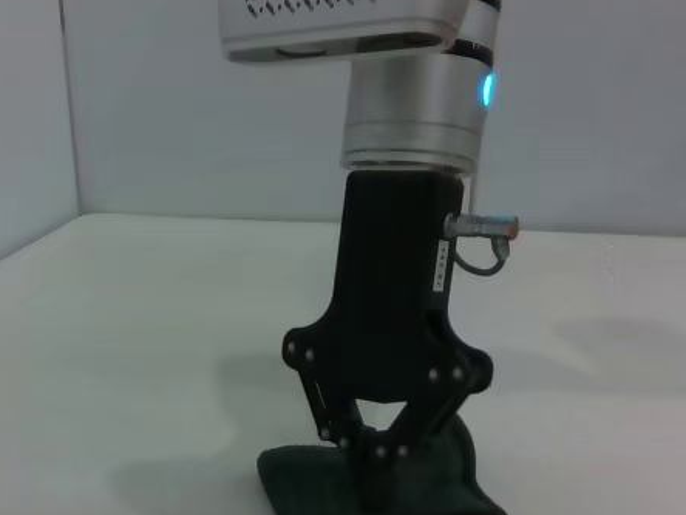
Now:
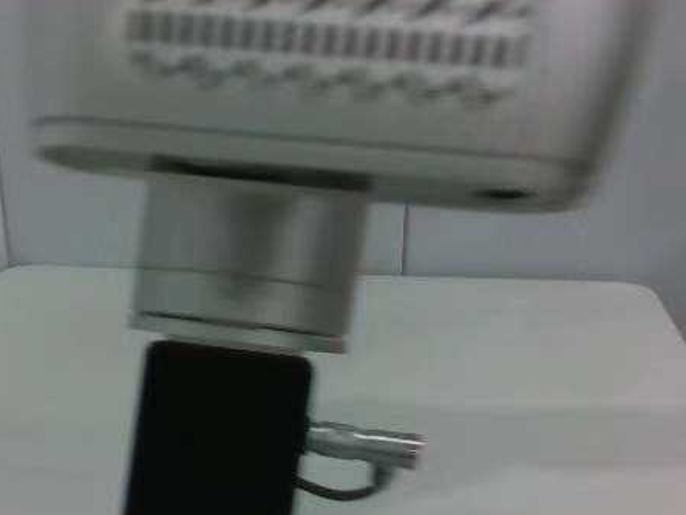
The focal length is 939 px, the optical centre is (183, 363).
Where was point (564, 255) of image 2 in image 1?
[633, 210]
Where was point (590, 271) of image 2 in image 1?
[659, 226]
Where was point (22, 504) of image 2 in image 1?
[93, 438]
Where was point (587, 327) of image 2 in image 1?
[652, 282]
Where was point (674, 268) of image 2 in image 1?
out of view
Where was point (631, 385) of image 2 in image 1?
out of view
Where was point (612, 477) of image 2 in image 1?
[663, 428]
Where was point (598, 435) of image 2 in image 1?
[653, 388]
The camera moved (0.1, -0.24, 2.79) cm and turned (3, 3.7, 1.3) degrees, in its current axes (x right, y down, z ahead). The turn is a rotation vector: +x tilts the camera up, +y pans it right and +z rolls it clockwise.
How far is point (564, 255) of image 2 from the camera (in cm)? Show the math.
In image 1: (633, 210)
Lens distortion: small
With the camera's turn undone = (633, 210) rotated by (-3, -3.7, -1.3) degrees = (555, 255)
Shift in x = 555 − 564 = -9 px, too small to triangulate
Depth by eye ≈ 84.2 cm
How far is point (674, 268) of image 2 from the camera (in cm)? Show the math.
In image 1: out of view, so can't triangulate
Depth by eye ≈ 82.7 cm
